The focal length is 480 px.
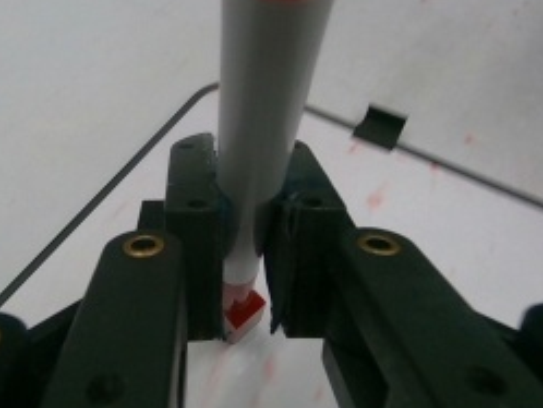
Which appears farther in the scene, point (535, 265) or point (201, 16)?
point (201, 16)

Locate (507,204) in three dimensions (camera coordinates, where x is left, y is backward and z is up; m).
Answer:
(-0.084, -0.183, 0.000)

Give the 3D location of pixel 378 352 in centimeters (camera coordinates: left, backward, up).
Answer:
(-1.4, -6.6, -2.0)

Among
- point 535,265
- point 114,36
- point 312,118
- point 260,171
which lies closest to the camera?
point 260,171

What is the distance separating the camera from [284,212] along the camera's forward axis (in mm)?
88

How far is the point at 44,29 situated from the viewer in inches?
8.83

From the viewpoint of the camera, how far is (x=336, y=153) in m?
0.19

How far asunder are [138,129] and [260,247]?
113 millimetres

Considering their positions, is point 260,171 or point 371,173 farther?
point 371,173

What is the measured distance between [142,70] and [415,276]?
0.580 ft

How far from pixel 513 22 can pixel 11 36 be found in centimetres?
25.4

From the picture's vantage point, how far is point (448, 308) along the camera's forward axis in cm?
6.5

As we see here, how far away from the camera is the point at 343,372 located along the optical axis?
0.08 meters

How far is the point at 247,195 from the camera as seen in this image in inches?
3.41

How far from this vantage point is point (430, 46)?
24.1 cm

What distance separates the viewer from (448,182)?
18.6cm

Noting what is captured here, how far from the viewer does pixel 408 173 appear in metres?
0.19

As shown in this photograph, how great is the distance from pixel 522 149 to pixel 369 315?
0.541ft

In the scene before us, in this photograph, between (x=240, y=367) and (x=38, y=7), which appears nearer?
(x=240, y=367)

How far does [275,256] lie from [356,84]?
146 mm

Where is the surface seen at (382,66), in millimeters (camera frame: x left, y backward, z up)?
(-51, -228, 64)

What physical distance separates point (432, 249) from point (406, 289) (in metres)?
0.10

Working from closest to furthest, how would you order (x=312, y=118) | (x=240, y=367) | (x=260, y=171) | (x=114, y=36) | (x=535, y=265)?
(x=260, y=171), (x=240, y=367), (x=535, y=265), (x=312, y=118), (x=114, y=36)
